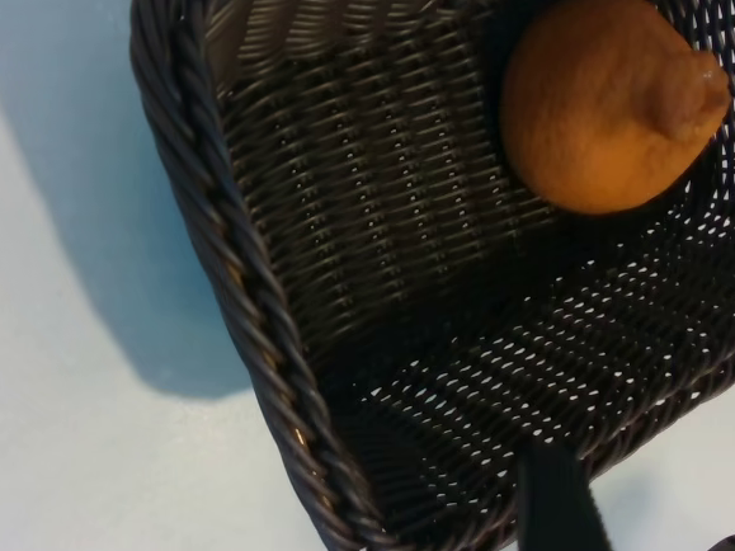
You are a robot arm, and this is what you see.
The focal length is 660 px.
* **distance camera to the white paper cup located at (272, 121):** No white paper cup in view.
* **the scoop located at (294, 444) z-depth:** Not in the image.
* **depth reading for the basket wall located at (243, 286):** 7 inches.
